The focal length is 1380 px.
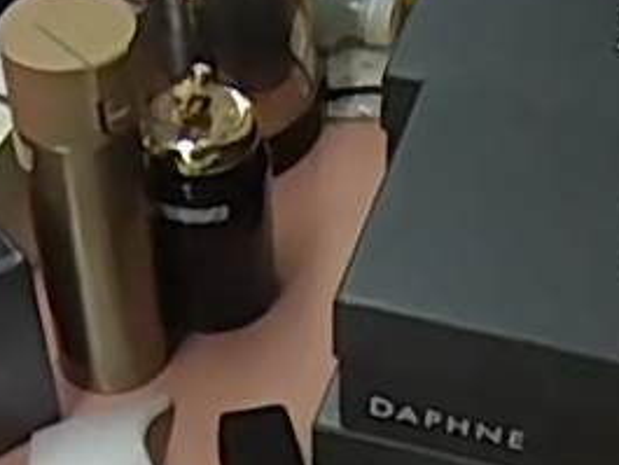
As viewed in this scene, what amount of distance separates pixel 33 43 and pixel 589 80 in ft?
0.90

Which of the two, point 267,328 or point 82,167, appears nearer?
point 82,167

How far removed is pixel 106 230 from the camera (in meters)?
0.73

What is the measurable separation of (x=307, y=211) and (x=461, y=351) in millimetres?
342

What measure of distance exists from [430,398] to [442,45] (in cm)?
18.5

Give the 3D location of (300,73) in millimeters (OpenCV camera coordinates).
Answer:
(-6, -105, 923)

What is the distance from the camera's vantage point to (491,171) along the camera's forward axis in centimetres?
63.4

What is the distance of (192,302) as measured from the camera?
81.7 cm

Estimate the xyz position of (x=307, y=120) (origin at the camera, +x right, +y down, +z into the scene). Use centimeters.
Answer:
(-0.1, -7.7, 95.2)

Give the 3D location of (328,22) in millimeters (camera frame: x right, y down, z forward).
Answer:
(14, -148, 981)

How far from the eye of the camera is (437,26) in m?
0.71

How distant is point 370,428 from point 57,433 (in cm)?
19.6

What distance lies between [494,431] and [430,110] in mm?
154

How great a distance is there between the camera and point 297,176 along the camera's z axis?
949 millimetres

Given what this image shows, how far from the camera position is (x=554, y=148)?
2.142ft

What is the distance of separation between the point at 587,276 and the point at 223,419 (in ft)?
0.74

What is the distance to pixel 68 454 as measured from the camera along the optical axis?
0.73 meters

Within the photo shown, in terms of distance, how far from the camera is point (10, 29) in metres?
0.64

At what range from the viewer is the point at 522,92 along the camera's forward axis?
2.227ft
